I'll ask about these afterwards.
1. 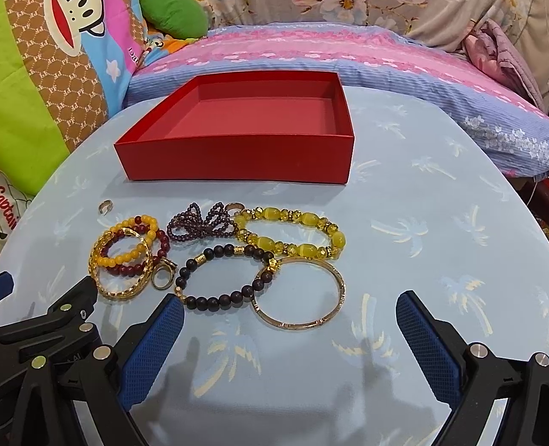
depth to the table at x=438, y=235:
0.191 metres
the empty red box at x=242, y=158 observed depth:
0.235 metres
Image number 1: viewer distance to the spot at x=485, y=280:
0.157 metres
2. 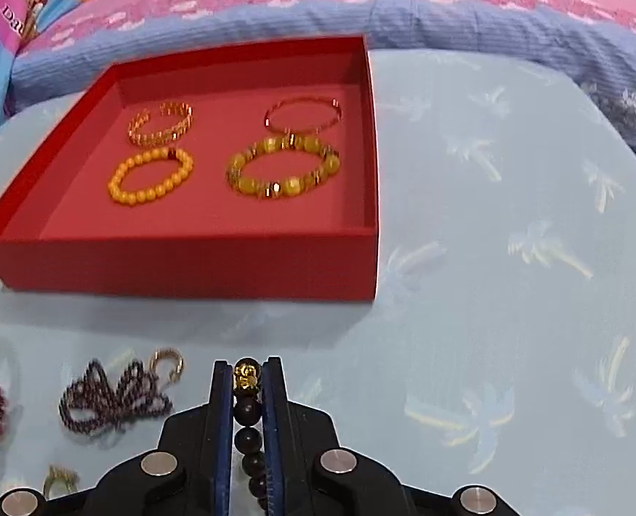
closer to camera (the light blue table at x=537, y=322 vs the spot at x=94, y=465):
the spot at x=94, y=465
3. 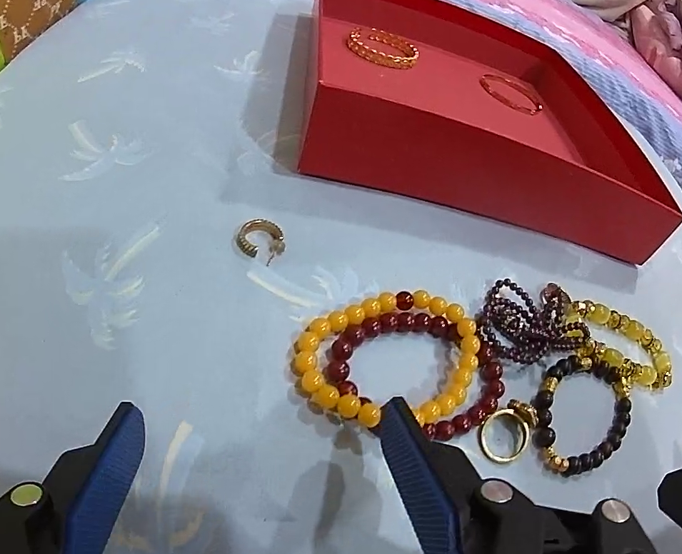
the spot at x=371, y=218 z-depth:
0.199 metres
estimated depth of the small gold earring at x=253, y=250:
0.167 metres
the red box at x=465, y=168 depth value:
0.197 metres
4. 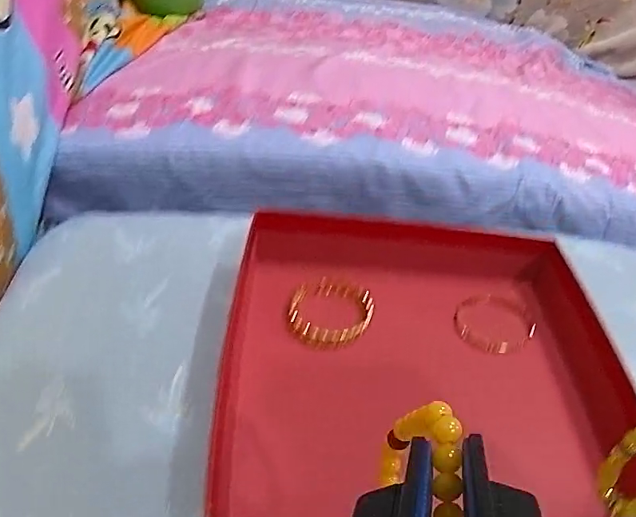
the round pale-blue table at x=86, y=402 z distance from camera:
0.274 metres
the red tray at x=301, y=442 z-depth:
0.263 metres
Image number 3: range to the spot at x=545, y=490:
0.144 metres
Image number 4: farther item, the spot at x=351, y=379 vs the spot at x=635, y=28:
the spot at x=635, y=28
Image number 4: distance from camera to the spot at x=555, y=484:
0.241 metres
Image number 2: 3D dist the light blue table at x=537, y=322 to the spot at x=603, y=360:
0.043 metres
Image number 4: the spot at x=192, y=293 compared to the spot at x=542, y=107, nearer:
the spot at x=192, y=293
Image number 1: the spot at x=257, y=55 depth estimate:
0.544 metres
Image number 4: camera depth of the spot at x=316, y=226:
0.363 metres
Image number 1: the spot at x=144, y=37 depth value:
0.603 metres
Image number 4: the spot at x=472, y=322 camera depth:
0.348 metres
